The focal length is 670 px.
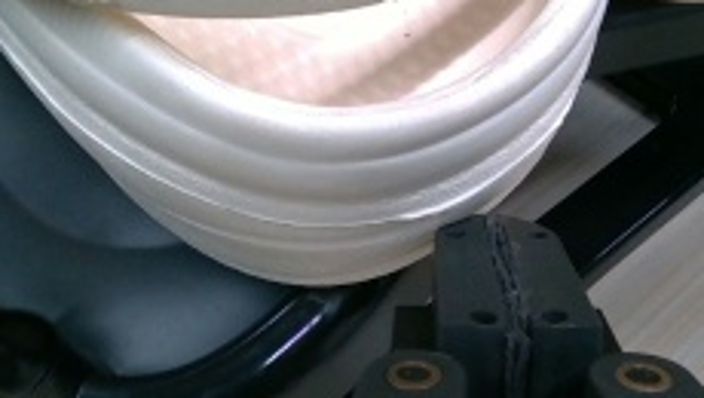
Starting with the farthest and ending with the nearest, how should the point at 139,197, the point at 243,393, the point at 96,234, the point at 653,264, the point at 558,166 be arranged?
the point at 558,166 > the point at 653,264 > the point at 96,234 > the point at 243,393 > the point at 139,197

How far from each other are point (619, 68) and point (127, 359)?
129 millimetres

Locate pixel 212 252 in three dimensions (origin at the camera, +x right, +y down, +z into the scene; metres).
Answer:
(-0.025, 0.010, 0.124)

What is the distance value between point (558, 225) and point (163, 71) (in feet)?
0.593

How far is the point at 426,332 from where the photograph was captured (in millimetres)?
89

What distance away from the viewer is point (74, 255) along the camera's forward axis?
13.9 centimetres

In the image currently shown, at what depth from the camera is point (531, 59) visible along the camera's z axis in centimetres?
9.1

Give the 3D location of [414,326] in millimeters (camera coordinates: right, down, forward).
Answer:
(9, 18, 91)

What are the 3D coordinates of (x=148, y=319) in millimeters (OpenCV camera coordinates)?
(-38, 23, 129)

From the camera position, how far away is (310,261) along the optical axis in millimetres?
111

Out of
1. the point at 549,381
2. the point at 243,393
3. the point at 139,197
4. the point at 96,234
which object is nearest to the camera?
the point at 549,381

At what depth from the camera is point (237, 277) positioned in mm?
131

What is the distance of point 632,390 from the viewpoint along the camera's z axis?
0.066m

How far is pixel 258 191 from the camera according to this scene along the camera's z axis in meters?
0.090

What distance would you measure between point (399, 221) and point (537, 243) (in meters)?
0.021

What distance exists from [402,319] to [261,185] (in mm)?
27

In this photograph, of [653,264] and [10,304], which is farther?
[653,264]

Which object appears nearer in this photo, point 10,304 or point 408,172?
point 408,172

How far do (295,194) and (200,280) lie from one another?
0.165ft

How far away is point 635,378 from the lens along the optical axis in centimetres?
7.0

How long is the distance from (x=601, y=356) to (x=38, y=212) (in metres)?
0.116

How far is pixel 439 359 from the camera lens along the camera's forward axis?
0.242 ft
